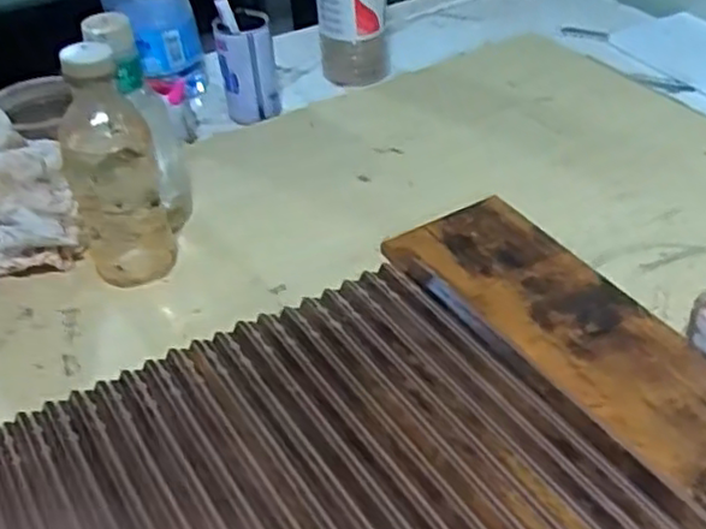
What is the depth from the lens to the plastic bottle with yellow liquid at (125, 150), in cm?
66.6
